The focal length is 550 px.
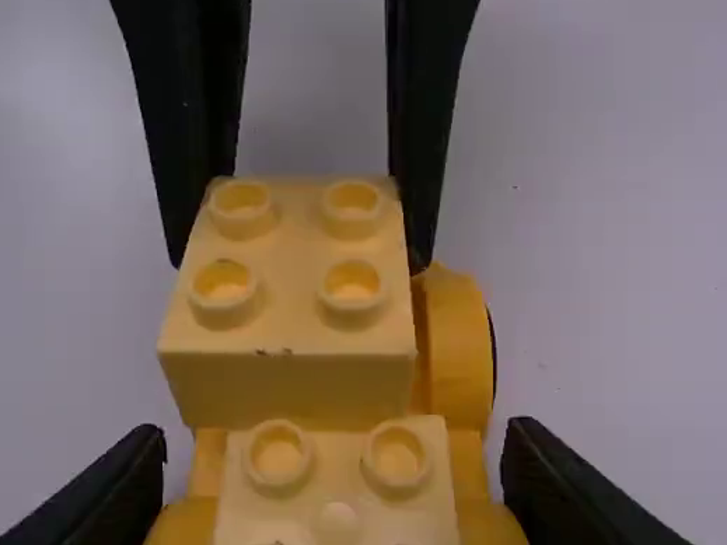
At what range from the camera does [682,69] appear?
22.6 cm

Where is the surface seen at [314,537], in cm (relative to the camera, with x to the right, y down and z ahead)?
(-0.6, 3.4, 7.1)

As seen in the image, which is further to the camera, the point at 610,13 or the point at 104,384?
the point at 610,13

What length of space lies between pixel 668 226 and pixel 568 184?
0.103 feet

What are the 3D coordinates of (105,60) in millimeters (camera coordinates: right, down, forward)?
(-111, -91, 227)

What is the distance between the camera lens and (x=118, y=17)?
0.078 m

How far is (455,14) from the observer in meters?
0.080

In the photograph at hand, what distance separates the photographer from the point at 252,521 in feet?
0.236

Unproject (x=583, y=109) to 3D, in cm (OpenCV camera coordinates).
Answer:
(8.2, -6.1, 20.5)

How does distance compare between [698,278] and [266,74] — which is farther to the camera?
[266,74]

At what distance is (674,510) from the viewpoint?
0.372 feet

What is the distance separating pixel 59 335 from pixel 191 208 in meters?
0.075

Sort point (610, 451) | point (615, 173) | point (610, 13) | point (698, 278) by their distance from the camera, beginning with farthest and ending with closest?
point (610, 13)
point (615, 173)
point (698, 278)
point (610, 451)

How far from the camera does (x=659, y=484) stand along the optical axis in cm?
11.7

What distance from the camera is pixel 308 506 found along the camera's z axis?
7.4 centimetres

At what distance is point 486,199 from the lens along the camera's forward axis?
0.172m

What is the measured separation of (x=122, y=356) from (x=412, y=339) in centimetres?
9.1

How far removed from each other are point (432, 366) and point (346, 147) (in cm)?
10.9

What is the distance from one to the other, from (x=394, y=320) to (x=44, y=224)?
0.136 metres

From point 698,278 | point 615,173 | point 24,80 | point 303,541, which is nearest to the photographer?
point 303,541

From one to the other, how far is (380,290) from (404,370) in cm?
1.1

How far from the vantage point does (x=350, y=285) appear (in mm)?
79

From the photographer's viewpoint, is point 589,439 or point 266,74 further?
point 266,74
